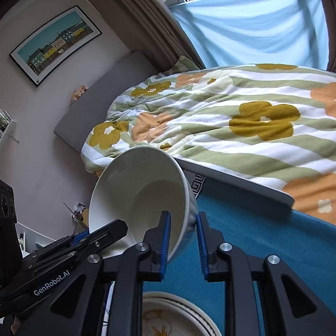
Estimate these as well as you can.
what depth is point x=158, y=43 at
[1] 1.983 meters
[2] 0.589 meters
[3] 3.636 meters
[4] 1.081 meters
[4] 1.081 meters
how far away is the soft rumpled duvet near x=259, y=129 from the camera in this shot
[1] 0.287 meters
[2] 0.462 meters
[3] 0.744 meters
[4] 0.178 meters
[2] 0.462 meters
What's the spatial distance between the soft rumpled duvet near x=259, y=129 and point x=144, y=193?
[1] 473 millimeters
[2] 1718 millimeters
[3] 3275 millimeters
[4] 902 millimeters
[1] 473 millimeters
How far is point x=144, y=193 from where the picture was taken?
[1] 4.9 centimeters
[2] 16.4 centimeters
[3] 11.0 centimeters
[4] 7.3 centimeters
[2] 16.4 centimeters
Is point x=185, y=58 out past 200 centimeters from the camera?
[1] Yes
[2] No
[2] No
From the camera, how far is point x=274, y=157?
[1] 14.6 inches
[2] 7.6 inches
[1] 14.6 inches
